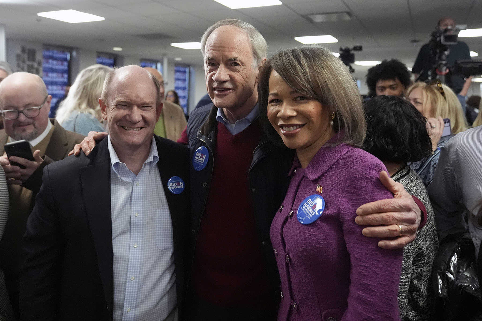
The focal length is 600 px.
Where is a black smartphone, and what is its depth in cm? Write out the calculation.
Position in the image: (19, 151)
Endpoints: (4, 146), (33, 155)
Size in pixels = sqrt((33 - 4)^2 + (155 - 146)^2) = 30 px
Physical size ≈ 11.5 cm
Depth = focal length * physical size / size in pixels = 600 * 11.5 / 30 = 230.0 cm
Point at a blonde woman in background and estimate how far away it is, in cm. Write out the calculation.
Position in the image: (435, 114)
Endpoints: (427, 186), (437, 81)
Size in pixels = sqrt((437 - 427)^2 + (186 - 81)^2) = 105 px
Physical size ≈ 53.6 cm
Depth = focal length * physical size / size in pixels = 600 * 53.6 / 105 = 306.3 cm
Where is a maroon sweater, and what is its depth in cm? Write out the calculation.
Position in the image: (231, 230)
Endpoints: (223, 125), (231, 305)
Size in pixels = sqrt((231 - 223)^2 + (305 - 125)^2) = 180 px
Physical size ≈ 65.4 cm
Depth = focal length * physical size / size in pixels = 600 * 65.4 / 180 = 218.0 cm
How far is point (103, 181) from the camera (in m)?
2.08
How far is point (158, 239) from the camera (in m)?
2.11
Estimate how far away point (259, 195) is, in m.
2.10
